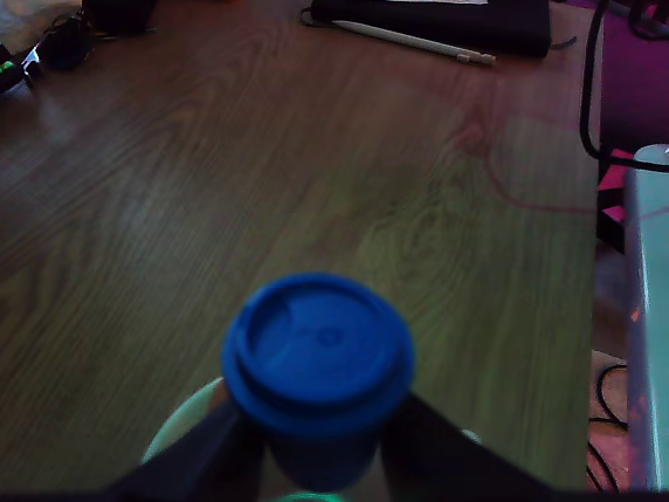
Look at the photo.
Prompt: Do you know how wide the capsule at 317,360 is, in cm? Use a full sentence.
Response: In reality, the capsule at 317,360 is 3.3 cm wide.

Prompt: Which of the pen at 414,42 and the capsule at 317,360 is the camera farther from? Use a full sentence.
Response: Between the pen at 414,42 and the capsule at 317,360, the greater distance from the camera belongs to the pen.

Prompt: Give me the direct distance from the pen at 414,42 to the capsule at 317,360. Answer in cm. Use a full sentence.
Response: distance from the pen at 414,42 to the capsule at 317,360 is roughly 43.6 cm

